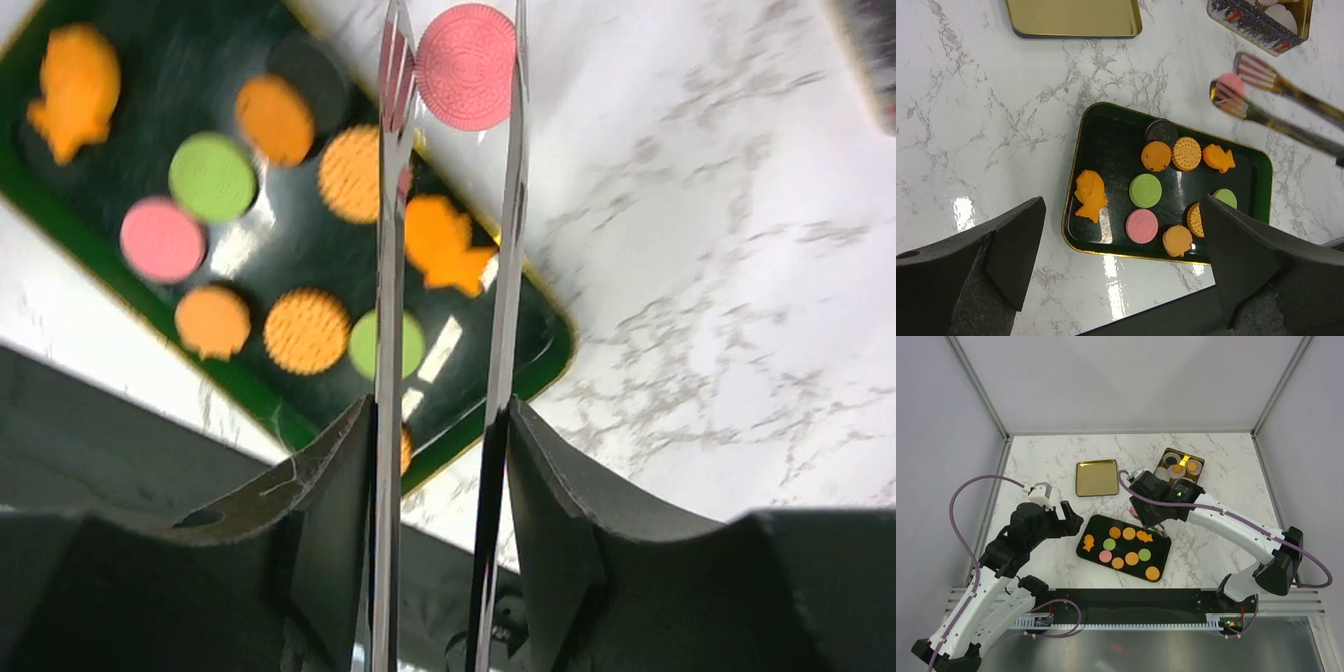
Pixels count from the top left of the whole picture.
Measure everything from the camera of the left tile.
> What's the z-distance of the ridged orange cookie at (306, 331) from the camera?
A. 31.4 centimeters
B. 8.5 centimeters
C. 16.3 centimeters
A. 31.4 centimeters
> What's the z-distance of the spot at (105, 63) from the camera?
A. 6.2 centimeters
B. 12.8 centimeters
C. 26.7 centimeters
C. 26.7 centimeters
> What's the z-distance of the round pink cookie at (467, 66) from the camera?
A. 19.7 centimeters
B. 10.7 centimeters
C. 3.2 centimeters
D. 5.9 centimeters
A. 19.7 centimeters
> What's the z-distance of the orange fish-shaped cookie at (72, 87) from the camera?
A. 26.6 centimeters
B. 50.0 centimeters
A. 26.6 centimeters
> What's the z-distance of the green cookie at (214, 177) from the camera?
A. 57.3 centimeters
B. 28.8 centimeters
B. 28.8 centimeters
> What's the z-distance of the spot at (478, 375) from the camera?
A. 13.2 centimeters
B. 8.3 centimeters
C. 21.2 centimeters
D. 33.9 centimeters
D. 33.9 centimeters
